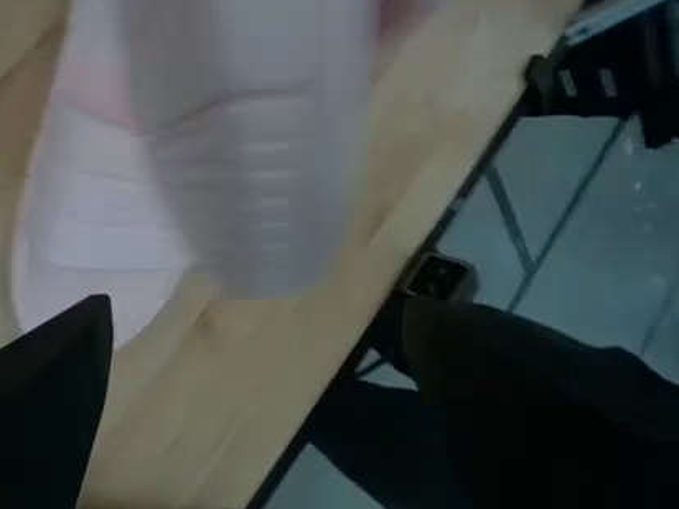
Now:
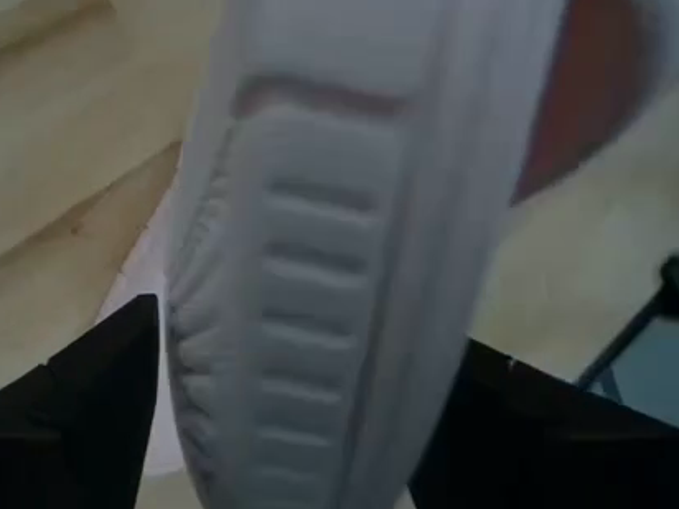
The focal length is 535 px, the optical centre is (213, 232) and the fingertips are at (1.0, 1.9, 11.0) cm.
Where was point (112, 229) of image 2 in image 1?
[4, 135]
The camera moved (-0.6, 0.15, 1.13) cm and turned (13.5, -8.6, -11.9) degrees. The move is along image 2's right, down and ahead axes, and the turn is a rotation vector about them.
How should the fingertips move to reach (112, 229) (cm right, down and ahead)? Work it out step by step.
In image 1: (4, 135)
Lens distortion: small
Without the rotation = (4, 135) rotated by (-13.5, 8.6, 11.9) degrees = (105, 233)
Disparity in x = 105 − 112 = -7 px, too small to triangulate
Depth by eye ≈ 26.7 cm
Right of the camera = (x − centre x) × depth / focal length = (112 − 213) × 26.7 / 535 = -5.0 cm
Down from the camera = (y − centre y) × depth / focal length = (229 − 232) × 26.7 / 535 = -0.1 cm
From the fingertips = (right, down, depth) − fingertips = (-5.0, -0.1, 26.7) − (1.0, 1.9, 11.0) = (-6.0, -2.0, 15.7) cm
If I closed now, would that point be between the fingertips? no
